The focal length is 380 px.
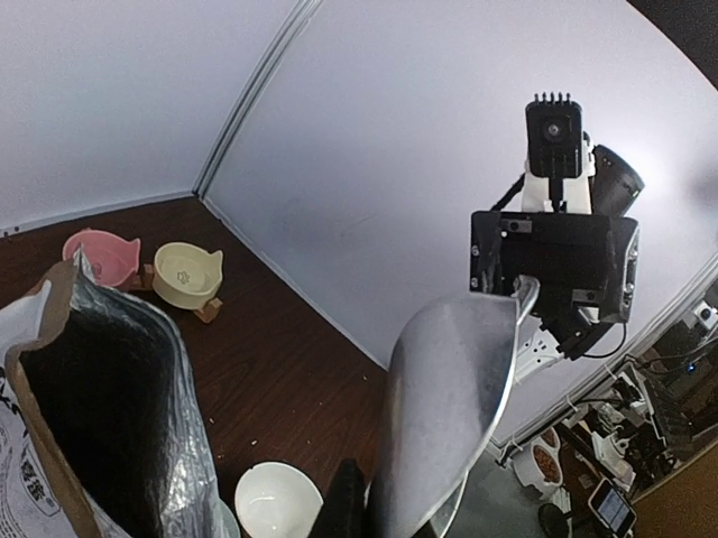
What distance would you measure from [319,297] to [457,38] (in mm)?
649

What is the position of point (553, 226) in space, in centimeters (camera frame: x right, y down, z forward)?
(12.2, -3.5, 22.8)

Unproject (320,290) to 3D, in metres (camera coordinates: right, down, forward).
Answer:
(-0.114, 0.025, 0.881)

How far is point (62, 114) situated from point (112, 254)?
25.1 cm

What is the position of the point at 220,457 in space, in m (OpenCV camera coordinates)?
(-0.198, 0.237, 0.440)

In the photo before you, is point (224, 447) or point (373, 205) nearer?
point (224, 447)

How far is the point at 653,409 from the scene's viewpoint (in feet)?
1.845

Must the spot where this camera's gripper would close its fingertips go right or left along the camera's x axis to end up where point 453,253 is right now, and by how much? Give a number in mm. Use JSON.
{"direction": "right", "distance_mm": 172}

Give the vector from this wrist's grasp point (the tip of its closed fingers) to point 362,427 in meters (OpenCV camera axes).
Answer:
(-0.012, 0.212, 0.552)

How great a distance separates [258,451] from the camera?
486 millimetres

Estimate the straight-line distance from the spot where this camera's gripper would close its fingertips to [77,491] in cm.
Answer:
11.0

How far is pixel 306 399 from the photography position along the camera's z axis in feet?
2.025

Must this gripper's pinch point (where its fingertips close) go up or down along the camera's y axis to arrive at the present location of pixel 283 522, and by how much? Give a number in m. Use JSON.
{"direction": "down", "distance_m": 0.257}

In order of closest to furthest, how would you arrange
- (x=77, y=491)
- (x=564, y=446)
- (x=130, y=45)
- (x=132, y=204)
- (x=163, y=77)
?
(x=77, y=491), (x=130, y=45), (x=163, y=77), (x=132, y=204), (x=564, y=446)

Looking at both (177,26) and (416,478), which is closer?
(416,478)

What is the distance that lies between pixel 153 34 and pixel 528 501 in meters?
1.219

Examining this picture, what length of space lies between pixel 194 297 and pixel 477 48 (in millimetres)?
691

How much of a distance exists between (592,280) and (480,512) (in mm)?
623

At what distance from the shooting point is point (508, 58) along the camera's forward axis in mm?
610

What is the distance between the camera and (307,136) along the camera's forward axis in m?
0.790

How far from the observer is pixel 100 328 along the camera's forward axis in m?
0.206

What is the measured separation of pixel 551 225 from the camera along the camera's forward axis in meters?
0.230

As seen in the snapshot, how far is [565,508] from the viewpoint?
0.778 meters

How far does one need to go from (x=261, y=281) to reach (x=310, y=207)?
199mm

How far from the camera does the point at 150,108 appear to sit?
58.3cm

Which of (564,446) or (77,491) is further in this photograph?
(564,446)

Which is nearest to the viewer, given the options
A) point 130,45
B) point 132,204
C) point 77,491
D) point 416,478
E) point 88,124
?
point 416,478
